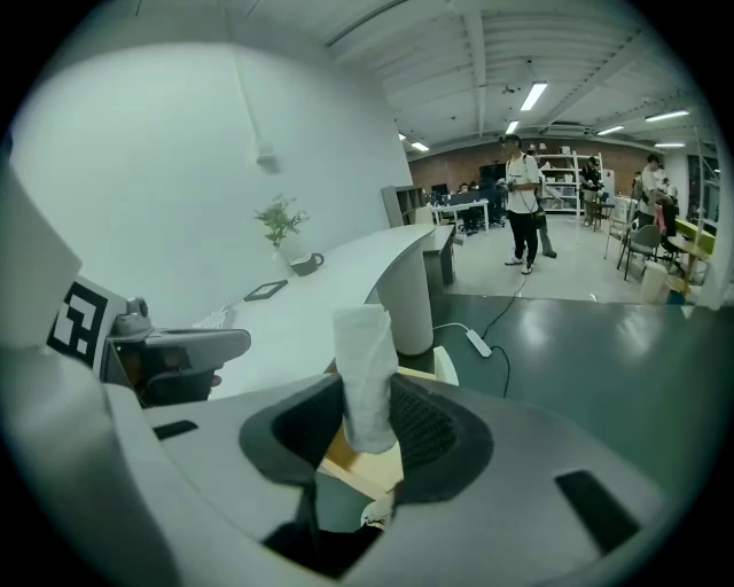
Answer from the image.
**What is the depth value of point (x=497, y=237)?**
Around 290.3 cm.

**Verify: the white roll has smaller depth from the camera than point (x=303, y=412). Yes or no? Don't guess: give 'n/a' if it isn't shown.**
No.

